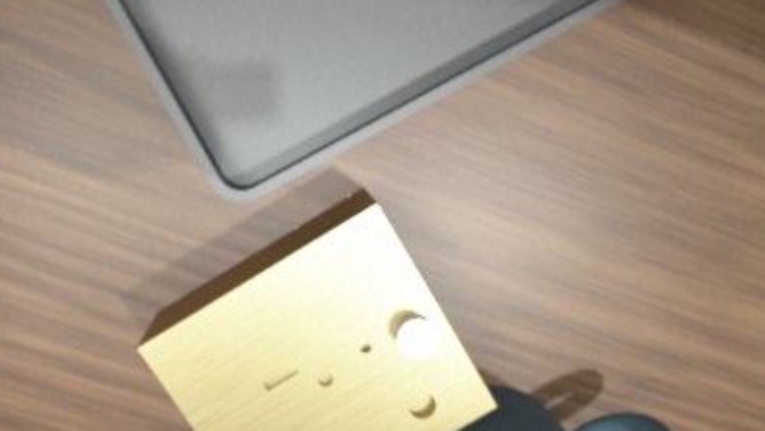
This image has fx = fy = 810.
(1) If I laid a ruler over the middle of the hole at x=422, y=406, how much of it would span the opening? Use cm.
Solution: 1.2 cm
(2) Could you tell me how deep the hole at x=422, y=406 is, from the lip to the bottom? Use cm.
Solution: 0.7 cm
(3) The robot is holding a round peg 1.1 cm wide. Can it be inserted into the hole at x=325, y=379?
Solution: no
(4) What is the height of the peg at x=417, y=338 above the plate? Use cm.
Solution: 1.2 cm
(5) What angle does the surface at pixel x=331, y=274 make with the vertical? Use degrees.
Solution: 90 deg
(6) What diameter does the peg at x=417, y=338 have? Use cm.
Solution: 1.6 cm
